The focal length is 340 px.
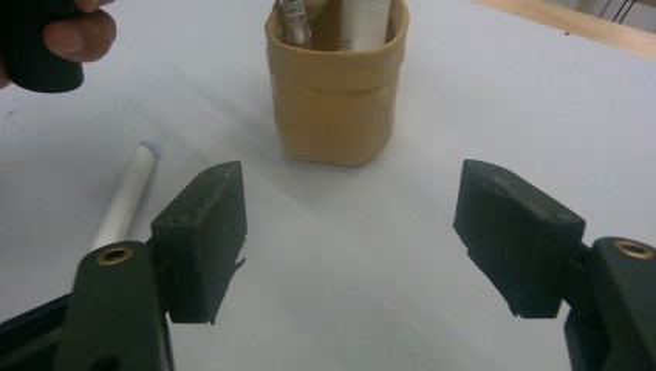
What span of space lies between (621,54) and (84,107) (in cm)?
41.3

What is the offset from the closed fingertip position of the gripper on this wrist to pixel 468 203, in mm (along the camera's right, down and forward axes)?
(31, -1, -17)

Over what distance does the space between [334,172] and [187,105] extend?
0.118 metres

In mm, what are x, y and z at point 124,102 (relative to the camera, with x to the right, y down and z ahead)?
(-143, -58, 235)

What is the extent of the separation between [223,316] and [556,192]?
0.617 feet

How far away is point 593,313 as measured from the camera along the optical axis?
0.206 ft

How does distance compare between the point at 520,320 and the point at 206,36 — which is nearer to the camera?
the point at 520,320

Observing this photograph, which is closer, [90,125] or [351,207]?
[351,207]

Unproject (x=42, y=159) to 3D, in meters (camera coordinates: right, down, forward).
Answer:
(-0.173, -0.015, 0.203)

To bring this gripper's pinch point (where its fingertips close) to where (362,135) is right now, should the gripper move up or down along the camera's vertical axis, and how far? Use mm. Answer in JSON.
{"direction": "up", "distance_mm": 33}

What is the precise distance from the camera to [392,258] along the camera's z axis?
0.164 metres

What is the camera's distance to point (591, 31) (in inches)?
13.19

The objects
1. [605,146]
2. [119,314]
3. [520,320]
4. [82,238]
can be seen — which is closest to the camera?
[119,314]

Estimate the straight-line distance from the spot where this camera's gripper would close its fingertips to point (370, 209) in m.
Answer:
0.071

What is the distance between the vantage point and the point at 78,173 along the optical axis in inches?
7.73

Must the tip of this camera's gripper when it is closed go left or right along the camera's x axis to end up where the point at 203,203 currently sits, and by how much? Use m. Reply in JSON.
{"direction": "left", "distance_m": 0.037}

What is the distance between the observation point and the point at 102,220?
0.177 meters

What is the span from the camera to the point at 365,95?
0.508 feet

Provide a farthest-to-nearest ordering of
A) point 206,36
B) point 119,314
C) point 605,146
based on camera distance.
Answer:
point 206,36 > point 605,146 > point 119,314

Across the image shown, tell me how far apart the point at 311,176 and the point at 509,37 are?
22.8cm

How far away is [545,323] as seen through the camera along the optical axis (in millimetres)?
146

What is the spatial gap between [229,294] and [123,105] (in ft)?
0.542

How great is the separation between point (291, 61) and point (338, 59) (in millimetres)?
20

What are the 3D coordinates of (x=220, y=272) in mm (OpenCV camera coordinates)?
(-25, 21, 80)

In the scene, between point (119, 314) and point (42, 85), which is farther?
point (42, 85)

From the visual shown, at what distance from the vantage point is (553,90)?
24.6 cm

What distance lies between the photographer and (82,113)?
0.228m
